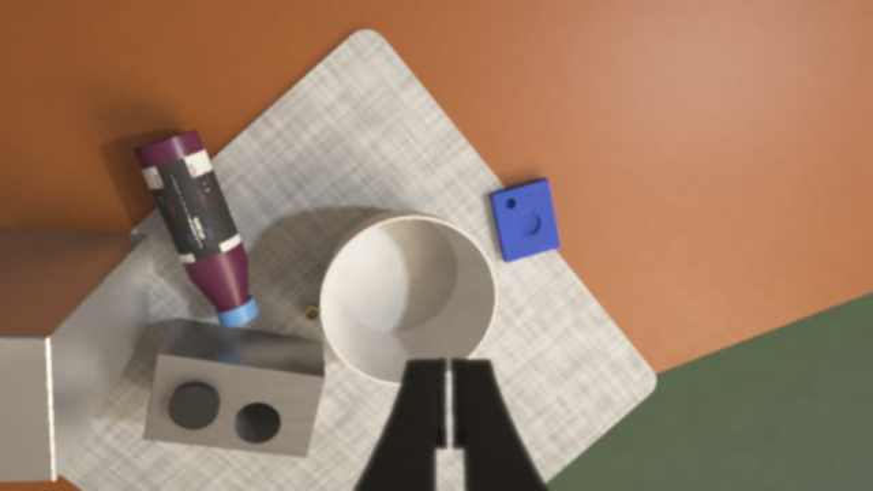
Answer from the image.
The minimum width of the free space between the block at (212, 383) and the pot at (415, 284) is 2.0 cm.
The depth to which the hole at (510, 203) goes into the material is 0.6 cm.
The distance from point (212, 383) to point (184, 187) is 14.1 cm.
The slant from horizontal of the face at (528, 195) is 0°.
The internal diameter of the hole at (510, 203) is 0.9 cm.
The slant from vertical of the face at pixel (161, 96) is 90°.
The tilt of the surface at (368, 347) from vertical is 12°.
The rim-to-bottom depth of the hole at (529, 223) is 0.3 cm.
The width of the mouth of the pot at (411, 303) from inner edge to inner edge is 12.8 cm.
